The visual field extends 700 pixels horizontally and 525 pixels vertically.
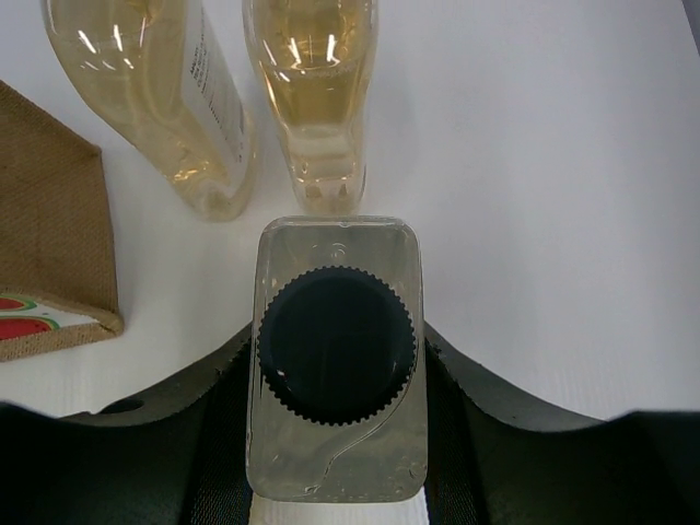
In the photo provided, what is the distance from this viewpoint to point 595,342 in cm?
27.1

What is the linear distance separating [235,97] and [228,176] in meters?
0.05

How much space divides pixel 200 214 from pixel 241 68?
12.2 centimetres

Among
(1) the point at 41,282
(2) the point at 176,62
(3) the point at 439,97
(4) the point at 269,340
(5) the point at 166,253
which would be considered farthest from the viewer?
(3) the point at 439,97

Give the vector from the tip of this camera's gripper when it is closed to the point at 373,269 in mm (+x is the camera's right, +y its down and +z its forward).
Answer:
(10, -19, -31)

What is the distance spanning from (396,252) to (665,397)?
0.25 m

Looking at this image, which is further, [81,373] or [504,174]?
[504,174]

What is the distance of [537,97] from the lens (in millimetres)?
316

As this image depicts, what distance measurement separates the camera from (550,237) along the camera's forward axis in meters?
0.29

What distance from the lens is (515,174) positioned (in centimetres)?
30.0

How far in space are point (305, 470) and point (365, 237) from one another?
62 mm

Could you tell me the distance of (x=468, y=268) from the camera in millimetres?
283

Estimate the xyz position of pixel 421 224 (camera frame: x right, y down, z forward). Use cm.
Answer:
(4.9, -2.8, 29.1)

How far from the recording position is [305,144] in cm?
18.1

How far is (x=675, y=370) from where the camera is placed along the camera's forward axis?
26.6 centimetres

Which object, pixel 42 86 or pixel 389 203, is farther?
pixel 42 86

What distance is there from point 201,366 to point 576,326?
24.9 centimetres

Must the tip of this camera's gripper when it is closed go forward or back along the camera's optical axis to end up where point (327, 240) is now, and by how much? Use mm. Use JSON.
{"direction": "back", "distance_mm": 28}

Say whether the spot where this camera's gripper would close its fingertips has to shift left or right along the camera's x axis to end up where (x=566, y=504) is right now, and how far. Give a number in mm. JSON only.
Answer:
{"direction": "right", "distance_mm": 19}

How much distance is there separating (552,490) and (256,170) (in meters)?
0.29

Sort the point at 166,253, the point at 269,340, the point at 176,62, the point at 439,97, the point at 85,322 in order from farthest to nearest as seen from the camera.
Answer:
the point at 439,97 → the point at 166,253 → the point at 85,322 → the point at 176,62 → the point at 269,340

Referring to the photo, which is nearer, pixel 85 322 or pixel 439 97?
pixel 85 322

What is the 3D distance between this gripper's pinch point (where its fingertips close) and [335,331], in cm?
4.9

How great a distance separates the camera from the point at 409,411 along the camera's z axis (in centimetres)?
7.4

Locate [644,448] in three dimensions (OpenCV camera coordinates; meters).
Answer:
(0.023, 0.014, 0.033)

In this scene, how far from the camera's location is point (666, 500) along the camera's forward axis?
30 mm

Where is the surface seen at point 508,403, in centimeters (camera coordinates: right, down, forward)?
(2.9, 2.5, 7.7)
